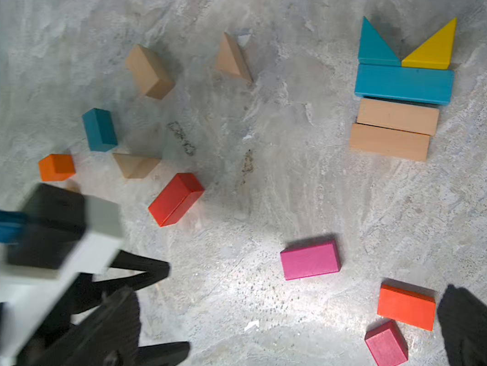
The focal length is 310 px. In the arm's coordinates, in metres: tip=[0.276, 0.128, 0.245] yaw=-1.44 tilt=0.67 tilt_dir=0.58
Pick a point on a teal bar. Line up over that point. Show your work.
Teal bar: pixel (403, 85)
Spot straight below the gripper: (363, 235)
Gap right in the image ~ 0.044 m
Gap up in the image ~ 0.140 m
Image right, in the arm's axes = (cos(yaw), sin(yaw)) = (cos(-1.44), sin(-1.44)) = (0.130, -0.991)
Image up, in the arm's axes = (-sin(yaw), cos(yaw)) = (0.991, 0.130)
Move = gap right * image right + gap up * image up = 0.044 * (0.130, -0.991) + 0.140 * (0.991, 0.130) = (0.144, -0.025) m
Goal = tip + move = (0.276, 0.128) + (0.144, -0.025) = (0.420, 0.103) m
Distance to move = sqrt(0.144**2 + (-0.025)**2) = 0.146 m
Already lined up (within 0.02 m)? 0.146 >= 0.02, so no
